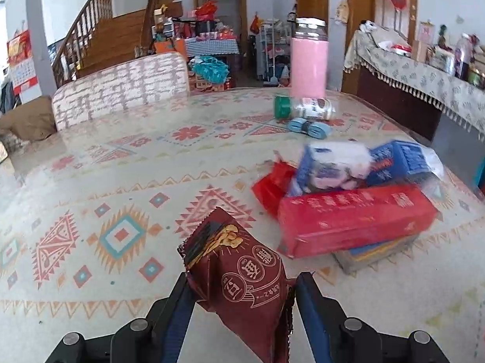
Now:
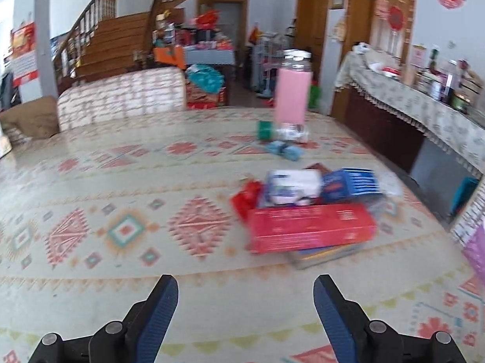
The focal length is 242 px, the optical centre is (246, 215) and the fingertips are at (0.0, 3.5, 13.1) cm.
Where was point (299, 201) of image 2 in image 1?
[344, 184]
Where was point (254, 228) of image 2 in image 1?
[290, 222]
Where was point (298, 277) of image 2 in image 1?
[348, 284]
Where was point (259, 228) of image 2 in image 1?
[298, 222]
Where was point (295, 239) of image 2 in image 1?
[344, 234]
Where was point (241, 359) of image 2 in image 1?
out of view
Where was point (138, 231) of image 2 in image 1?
[137, 236]
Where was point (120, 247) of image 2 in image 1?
[115, 257]
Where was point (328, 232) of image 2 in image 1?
[384, 223]
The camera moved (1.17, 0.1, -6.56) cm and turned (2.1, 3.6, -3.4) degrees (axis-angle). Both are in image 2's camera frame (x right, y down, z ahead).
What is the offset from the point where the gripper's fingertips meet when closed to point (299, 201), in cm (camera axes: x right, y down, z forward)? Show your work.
Same point in image 1: (344, 184)
Lens distortion: too large to triangulate
Depth ≈ 24.5 cm
Right of the camera = (x − centre x) × depth ÷ focal length = (299 − 246) × 24.5 ÷ 242 = 5.4 cm
Down from the camera = (y − centre y) × depth ÷ focal length = (201 − 215) × 24.5 ÷ 242 = -1.4 cm
Offset = (right, down, depth) − fingertips = (5.4, -1.4, 24.5) − (0.0, 3.5, 13.1) = (5.4, -4.9, 11.4) cm
Is that point where the fingertips would close? no
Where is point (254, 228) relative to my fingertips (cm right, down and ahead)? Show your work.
Same point in image 1: (290, 222)
Lens distortion: small
With the camera's turn undone = (290, 222) rotated by (-2.1, -3.6, 3.4) degrees = (274, 233)
Parallax in x = 274 − 254 = 20 px
Pixels from centre = 274 − 246 = 28 px
Depth = (focal length × move right − pixels from centre × move ahead) ÷ parallax = (242 × 1.17 − 28 × (-6.56)) ÷ 20 = (283.14 − (-183.68)) ÷ 20 = 466.82 ÷ 20 = 23.3 cm
Right of the camera = (x − centre x) × depth ÷ focal length = (254 − 246) × 23.3 ÷ 242 = 0.8 cm
Down from the camera = (y − centre y) × depth ÷ focal length = (228 − 215) × 23.3 ÷ 242 = 1.3 cm
Offset = (right, down, depth) − fingertips = (0.8, 1.3, 23.3) − (0.0, 3.5, 13.1) = (0.8, -2.2, 10.2) cm
Is that point where the fingertips would close? no
